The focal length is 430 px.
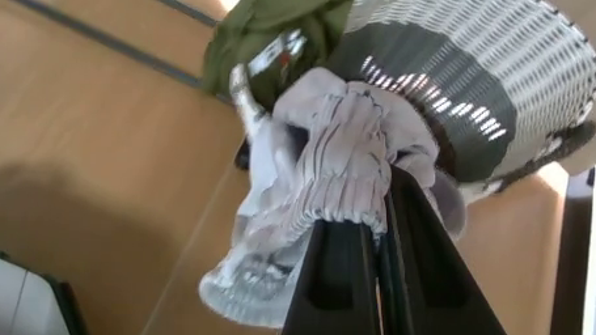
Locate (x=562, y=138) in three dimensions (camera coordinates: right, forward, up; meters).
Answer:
(0.315, 0.479, 0.036)

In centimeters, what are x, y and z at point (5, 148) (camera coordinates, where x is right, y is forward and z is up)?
(-48.8, 75.9, 3.0)

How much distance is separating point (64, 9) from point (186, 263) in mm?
541

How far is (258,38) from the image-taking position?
46.4cm

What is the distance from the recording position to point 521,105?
0.684m

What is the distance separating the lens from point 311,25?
47.2cm

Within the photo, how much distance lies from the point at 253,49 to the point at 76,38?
0.545 metres

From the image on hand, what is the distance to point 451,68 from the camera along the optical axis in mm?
762

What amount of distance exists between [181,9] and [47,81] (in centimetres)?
28.9

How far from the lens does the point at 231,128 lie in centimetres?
84.7

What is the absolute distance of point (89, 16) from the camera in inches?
34.30

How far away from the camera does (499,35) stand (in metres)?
0.677

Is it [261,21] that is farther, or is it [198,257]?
[198,257]

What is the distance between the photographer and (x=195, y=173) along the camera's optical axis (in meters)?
0.805

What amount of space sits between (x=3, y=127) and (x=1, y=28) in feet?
0.638

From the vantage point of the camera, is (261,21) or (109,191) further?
(109,191)

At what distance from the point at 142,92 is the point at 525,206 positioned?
870 millimetres

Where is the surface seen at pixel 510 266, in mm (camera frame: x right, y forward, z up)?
(474, 893, -220)

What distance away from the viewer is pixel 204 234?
0.770 m

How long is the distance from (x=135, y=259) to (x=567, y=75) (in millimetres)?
757

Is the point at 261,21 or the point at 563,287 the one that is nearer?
the point at 261,21
